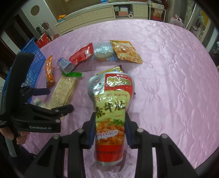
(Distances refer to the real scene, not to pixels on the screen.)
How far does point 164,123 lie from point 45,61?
1.412ft

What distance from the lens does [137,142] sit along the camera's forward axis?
0.07 m

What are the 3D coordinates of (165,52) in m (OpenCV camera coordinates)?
(0.143, -0.104, 0.162)

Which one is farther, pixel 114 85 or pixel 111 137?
pixel 114 85

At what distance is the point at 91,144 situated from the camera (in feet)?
0.22

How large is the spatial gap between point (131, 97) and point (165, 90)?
7.3cm

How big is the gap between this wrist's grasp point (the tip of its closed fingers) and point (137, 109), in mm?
46

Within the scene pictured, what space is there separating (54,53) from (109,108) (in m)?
0.33

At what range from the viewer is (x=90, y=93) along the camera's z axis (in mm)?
121

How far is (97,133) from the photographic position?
0.300ft

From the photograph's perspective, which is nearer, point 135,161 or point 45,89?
point 135,161

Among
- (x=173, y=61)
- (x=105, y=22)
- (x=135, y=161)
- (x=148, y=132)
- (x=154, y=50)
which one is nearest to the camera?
(x=148, y=132)

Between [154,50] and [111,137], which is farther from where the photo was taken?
[154,50]

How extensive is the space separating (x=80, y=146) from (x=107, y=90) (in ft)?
0.25

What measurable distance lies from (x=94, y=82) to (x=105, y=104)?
4.5cm

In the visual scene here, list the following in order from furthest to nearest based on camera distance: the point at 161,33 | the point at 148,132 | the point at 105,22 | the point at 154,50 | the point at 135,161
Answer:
1. the point at 105,22
2. the point at 161,33
3. the point at 154,50
4. the point at 135,161
5. the point at 148,132

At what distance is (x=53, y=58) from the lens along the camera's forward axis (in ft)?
0.80

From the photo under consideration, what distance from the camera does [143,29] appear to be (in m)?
0.21

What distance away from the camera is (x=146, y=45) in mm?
181

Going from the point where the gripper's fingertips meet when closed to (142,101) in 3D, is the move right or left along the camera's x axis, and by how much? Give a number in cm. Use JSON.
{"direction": "right", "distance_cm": 5.4}

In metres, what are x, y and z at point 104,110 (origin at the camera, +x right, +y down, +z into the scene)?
(-0.007, 0.021, 0.098)

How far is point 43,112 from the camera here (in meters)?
0.09

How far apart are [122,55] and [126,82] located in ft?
0.20

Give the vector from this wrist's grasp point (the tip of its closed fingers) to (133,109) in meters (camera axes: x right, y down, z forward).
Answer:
(0.038, -0.009, 0.004)

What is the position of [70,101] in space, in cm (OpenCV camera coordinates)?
(-8.1, 1.8, 16.1)

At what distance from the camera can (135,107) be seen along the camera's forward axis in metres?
0.13

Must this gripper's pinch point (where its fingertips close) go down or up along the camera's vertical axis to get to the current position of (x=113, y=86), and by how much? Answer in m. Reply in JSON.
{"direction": "up", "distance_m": 0.045}
